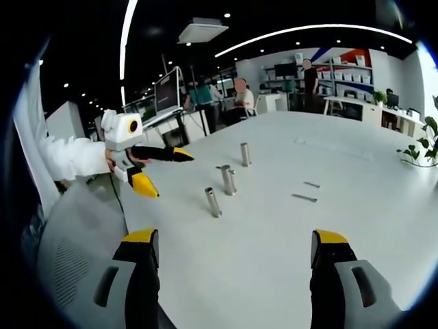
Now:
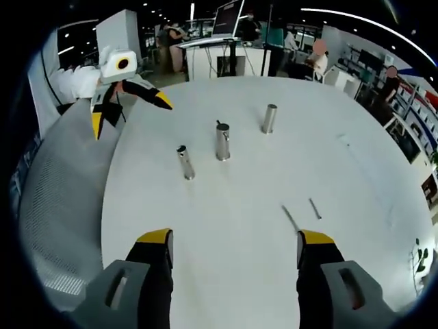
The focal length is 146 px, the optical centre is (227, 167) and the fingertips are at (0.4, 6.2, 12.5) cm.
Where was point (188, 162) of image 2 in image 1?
[215, 200]
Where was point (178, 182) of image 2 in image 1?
[212, 221]
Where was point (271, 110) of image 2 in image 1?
[244, 146]
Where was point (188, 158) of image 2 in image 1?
[214, 196]
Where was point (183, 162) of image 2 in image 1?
[212, 200]
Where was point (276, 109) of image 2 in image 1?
[247, 145]
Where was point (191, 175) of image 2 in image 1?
[219, 213]
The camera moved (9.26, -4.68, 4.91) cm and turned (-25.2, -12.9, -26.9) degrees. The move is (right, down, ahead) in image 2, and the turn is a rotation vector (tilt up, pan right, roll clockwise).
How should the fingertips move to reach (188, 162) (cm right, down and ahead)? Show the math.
Match in image 1: (215, 200)
Lens distortion: small
Corrected for the turn = (215, 200) rotated by (25.2, 12.9, 26.9) degrees = (249, 136)
Disparity in x = 249 - 188 = 61 px
Pixels from centre = 249 - 227 = 22 px
Depth = (focal length · move right - pixels from centre · move ahead) / disparity = (146 · 9.26 - 22 · 4.91) / 61 = (1351.96 - 108.02) / 61 = 1243.94 / 61 = 20.4 cm
Right of the camera ≈ -5.6 cm
Down from the camera ≈ -0.7 cm
From the fingertips = (right, down, depth) - fingertips = (-5.6, -0.7, 20.4) - (0.4, 6.2, 12.5) = (-6.0, -6.9, 7.9) cm
Between the fingers? no
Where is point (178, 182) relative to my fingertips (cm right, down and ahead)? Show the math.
Match in image 1: (212, 221)
Lens distortion: small
Corrected for the turn = (212, 221) rotated by (25.2, 12.9, 26.9) degrees = (237, 152)
Disparity in x = 237 - 178 = 59 px
Pixels from centre = 237 - 227 = 10 px
Depth = (focal length · move right - pixels from centre · move ahead) / disparity = (146 · 9.26 - 10 · 4.91) / 59 = (1351.96 - 49.1) / 59 = 1302.86 / 59 = 22.1 cm
Right of the camera ≈ -7.8 cm
Down from the camera ≈ 2.3 cm
From the fingertips = (right, down, depth) - fingertips = (-7.8, 2.3, 22.1) - (0.4, 6.2, 12.5) = (-8.2, -3.9, 9.6) cm
Between the fingers? no
